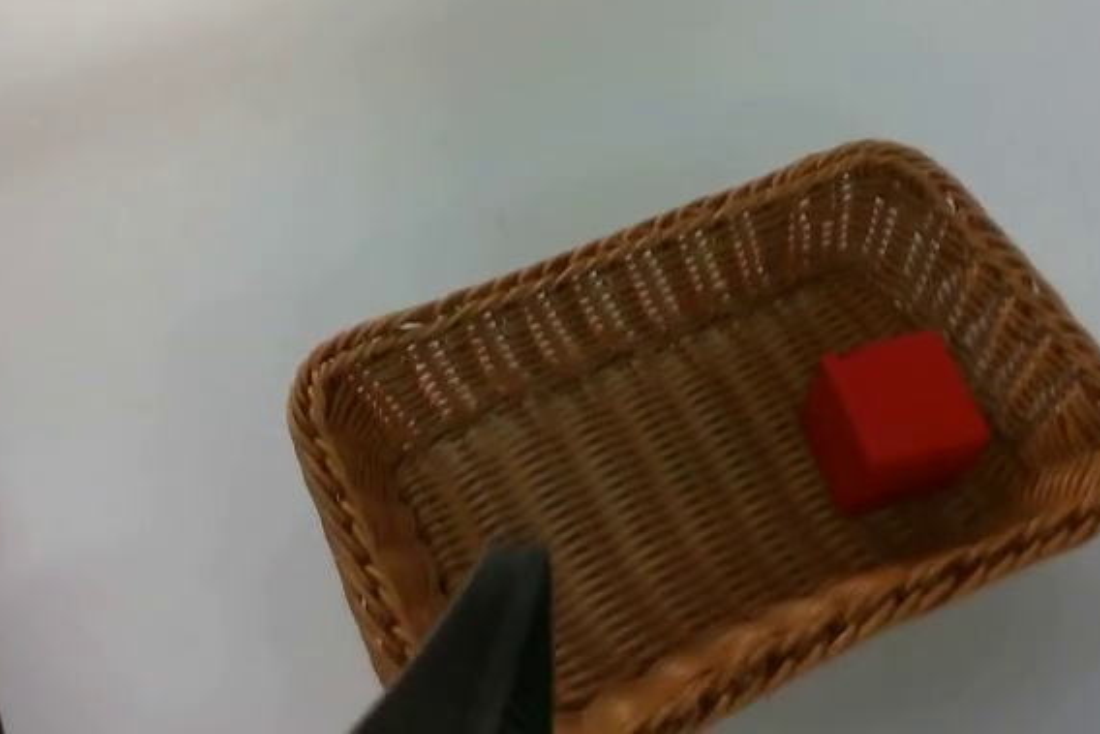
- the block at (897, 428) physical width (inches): 3
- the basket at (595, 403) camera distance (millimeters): 501
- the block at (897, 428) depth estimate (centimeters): 44
